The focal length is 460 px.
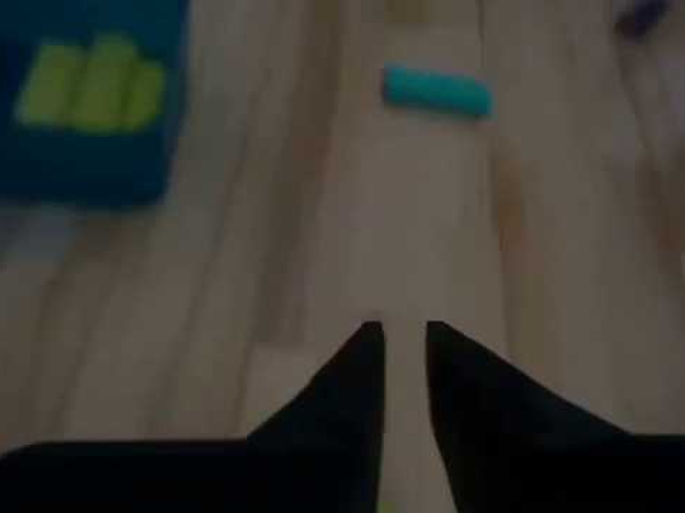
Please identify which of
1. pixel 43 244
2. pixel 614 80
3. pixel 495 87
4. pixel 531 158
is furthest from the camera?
pixel 614 80

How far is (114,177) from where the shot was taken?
0.703 feet

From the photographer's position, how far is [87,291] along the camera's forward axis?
0.714ft

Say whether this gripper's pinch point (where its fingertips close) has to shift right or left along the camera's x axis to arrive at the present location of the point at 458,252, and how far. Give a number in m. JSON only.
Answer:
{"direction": "right", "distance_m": 0.053}

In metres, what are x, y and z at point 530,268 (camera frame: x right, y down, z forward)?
(0.114, 0.007, 0.275)

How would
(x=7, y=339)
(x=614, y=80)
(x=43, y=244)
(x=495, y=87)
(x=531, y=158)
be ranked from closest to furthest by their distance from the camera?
(x=7, y=339), (x=43, y=244), (x=531, y=158), (x=495, y=87), (x=614, y=80)

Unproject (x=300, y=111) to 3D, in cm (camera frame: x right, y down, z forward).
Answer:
(-2.6, -9.2, 29.7)

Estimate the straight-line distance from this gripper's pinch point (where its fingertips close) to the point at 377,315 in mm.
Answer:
132

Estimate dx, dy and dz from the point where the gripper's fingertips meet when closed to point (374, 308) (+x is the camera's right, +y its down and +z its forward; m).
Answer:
(0.002, 0.007, 0.134)

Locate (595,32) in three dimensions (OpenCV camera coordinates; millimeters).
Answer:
(236, -210, 418)

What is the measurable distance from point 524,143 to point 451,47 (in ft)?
0.330

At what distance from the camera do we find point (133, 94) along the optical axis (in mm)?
258

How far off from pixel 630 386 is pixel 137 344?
0.851 feet

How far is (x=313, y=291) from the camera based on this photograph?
240 mm

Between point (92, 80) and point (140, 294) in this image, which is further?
point (92, 80)

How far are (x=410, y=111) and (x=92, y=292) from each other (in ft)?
0.732

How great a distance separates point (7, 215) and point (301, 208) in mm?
142

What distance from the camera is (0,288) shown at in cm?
21.1

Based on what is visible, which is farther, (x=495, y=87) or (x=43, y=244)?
(x=495, y=87)

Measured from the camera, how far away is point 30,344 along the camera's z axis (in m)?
0.202

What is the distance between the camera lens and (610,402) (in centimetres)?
24.3

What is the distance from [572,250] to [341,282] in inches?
6.12

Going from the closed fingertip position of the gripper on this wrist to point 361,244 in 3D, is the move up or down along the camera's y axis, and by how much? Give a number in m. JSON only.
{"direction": "up", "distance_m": 0.027}

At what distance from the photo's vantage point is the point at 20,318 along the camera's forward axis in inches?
8.12

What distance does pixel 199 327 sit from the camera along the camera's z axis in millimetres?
220
